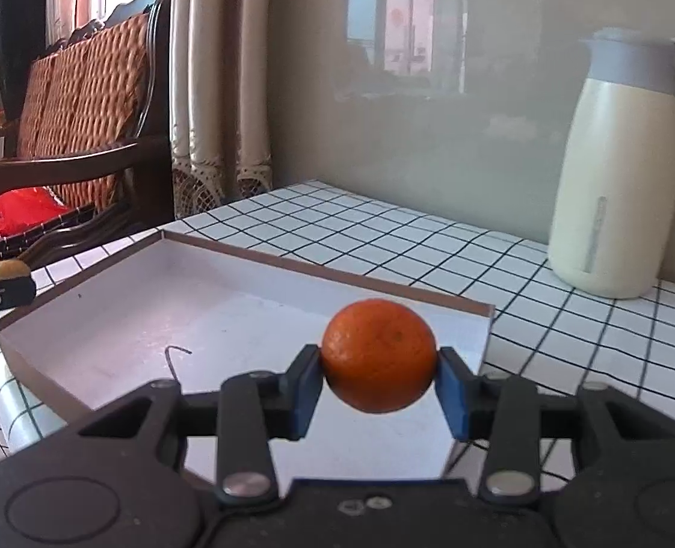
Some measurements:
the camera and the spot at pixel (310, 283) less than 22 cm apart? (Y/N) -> N.
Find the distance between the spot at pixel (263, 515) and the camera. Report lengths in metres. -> 0.054 m.
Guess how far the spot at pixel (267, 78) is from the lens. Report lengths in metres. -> I'd estimate 0.779 m.
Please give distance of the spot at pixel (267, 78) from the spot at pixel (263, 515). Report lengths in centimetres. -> Just about 83.5 cm.
